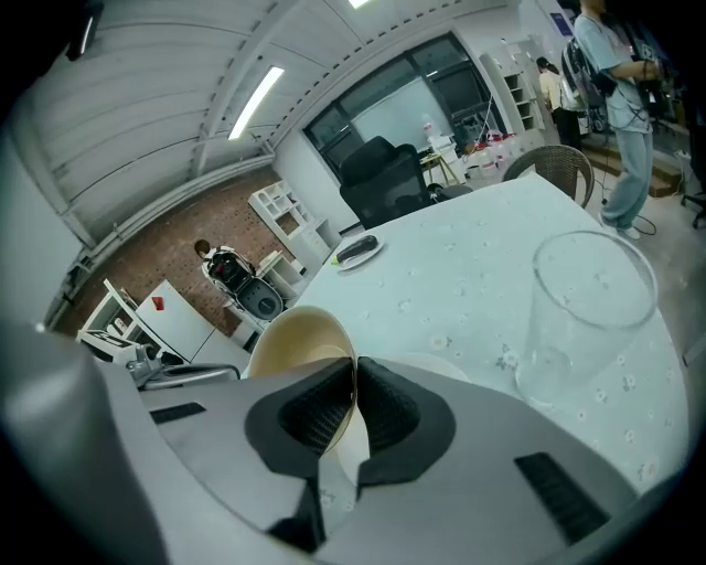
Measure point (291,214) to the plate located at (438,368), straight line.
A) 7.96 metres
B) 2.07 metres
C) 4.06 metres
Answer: C
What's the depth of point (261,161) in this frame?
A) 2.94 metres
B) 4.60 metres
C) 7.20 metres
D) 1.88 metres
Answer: A
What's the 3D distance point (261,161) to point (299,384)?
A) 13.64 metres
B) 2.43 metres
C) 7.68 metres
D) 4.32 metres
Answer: D
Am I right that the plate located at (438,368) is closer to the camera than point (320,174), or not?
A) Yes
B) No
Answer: A
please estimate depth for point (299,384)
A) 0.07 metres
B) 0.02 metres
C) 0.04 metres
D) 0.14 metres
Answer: A
